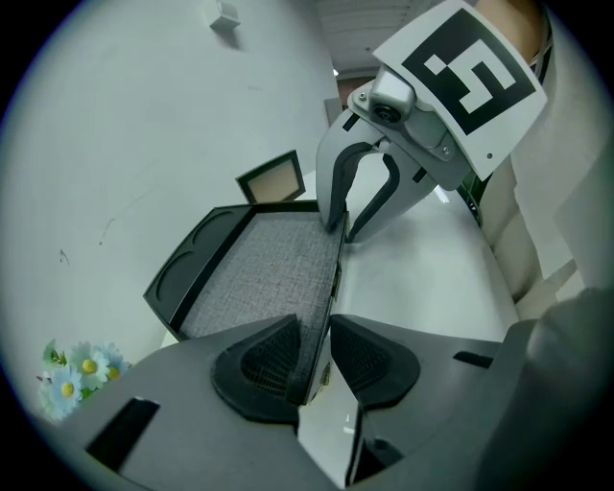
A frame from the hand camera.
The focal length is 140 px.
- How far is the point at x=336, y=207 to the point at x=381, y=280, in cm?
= 11
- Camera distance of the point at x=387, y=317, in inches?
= 6
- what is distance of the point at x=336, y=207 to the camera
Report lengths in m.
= 0.14
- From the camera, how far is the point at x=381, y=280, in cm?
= 17
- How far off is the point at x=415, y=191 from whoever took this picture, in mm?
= 101
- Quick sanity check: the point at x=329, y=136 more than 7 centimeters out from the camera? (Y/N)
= Y
